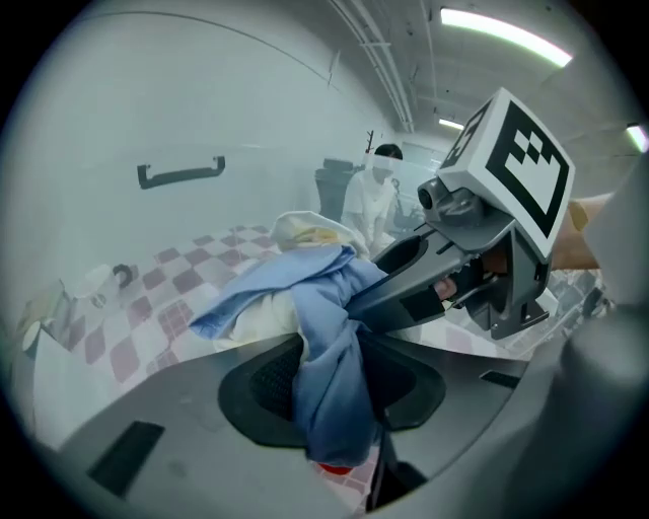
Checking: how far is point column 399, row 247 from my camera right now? Roughly 15 cm.
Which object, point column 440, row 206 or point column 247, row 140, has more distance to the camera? Point column 247, row 140.
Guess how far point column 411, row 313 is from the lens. Roughly 9 cm.
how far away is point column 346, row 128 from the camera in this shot Roughly 190 cm.
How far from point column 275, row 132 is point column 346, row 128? Roughly 134 cm.
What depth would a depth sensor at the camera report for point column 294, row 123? Roughly 126 cm.
